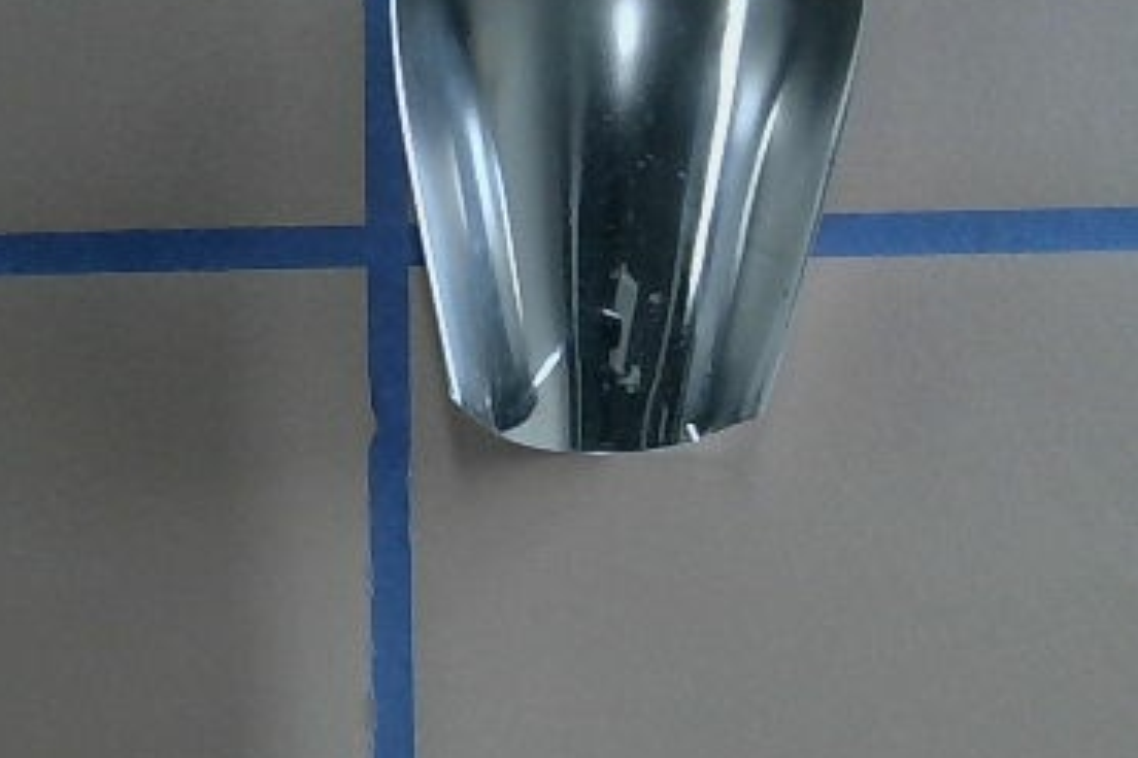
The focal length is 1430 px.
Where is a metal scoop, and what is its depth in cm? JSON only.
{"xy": [629, 94], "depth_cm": 30.4}
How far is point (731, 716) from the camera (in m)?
0.337
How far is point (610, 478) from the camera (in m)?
0.337
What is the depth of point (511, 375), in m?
0.320
